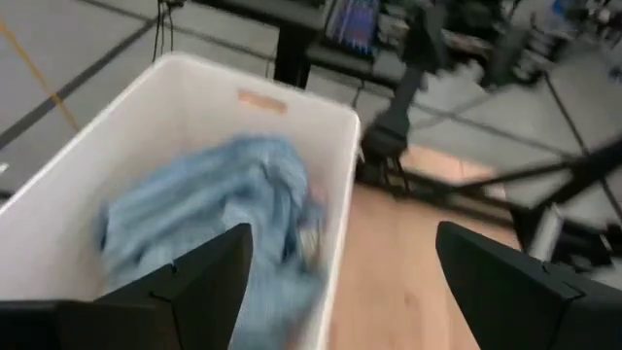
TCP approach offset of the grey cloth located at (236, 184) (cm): 21.1
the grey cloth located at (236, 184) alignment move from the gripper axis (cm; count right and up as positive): [-9.1, -6.3]
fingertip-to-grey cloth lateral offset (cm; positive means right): -9.1
